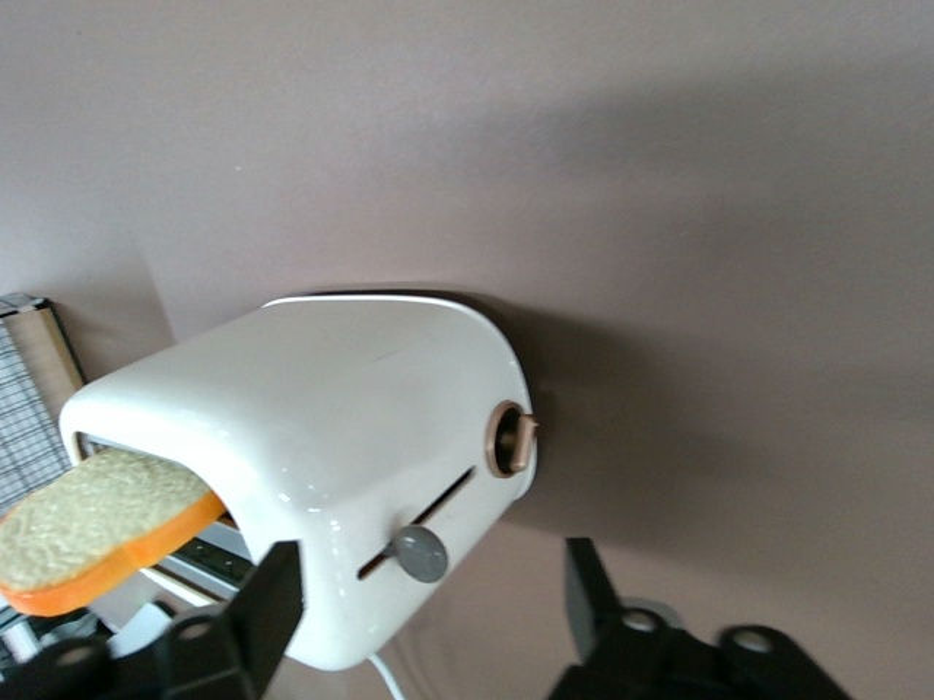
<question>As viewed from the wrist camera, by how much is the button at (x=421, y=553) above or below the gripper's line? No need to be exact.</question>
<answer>I'd say 3 centimetres down.</answer>
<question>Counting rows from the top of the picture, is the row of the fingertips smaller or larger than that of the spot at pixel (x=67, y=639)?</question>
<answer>The row number is smaller for the fingertips.</answer>
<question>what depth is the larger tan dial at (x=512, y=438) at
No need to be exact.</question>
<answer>The larger tan dial at (x=512, y=438) sits about 29 centimetres away.</answer>
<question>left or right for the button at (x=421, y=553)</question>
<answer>It's left for the button at (x=421, y=553).</answer>
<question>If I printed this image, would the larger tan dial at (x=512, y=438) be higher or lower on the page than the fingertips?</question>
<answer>In the image, the larger tan dial at (x=512, y=438) appears higher than the fingertips.</answer>
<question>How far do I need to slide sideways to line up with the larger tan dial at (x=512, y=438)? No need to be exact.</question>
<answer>About 3 centimetres to the right, I think.</answer>
